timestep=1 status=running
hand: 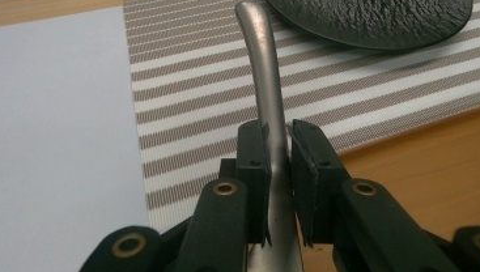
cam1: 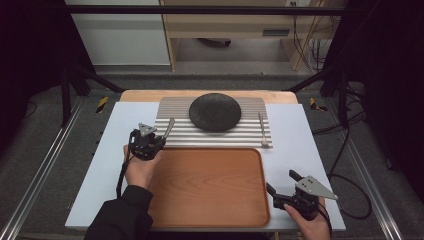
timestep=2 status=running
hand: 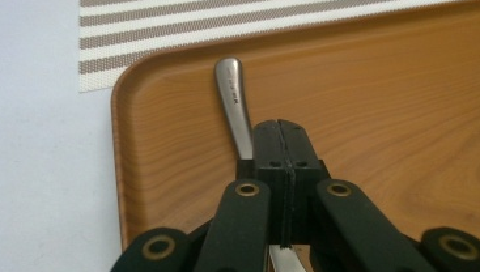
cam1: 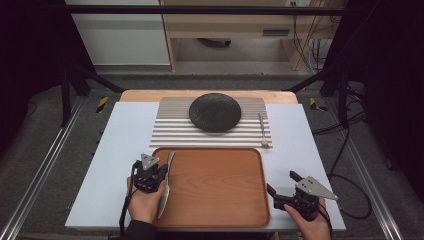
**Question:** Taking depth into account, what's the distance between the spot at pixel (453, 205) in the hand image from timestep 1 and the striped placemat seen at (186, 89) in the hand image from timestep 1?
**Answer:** Roughly 0.203 m in a straight line.

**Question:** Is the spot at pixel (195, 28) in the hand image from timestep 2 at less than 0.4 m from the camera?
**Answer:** Yes

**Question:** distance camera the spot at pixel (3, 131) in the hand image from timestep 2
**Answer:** 0.156 m or so.

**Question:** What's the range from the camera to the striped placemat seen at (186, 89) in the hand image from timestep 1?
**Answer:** 0.232 m.

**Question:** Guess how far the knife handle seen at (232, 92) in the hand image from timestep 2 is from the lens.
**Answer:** 0.161 m or so.

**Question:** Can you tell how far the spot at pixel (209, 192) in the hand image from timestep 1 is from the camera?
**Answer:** I'd estimate 0.070 m.

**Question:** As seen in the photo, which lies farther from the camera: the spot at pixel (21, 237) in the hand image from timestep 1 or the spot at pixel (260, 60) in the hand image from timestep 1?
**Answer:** That's the spot at pixel (21, 237) in the hand image from timestep 1.

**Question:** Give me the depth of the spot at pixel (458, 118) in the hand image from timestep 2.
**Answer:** Maybe 0.167 m.

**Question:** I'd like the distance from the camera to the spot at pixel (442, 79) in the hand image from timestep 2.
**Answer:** 0.184 m from the camera.

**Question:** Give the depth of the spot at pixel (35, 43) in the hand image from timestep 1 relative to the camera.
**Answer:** Roughly 0.267 m from the viewpoint.

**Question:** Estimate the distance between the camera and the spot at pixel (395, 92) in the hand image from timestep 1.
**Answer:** Depth: 0.225 m.

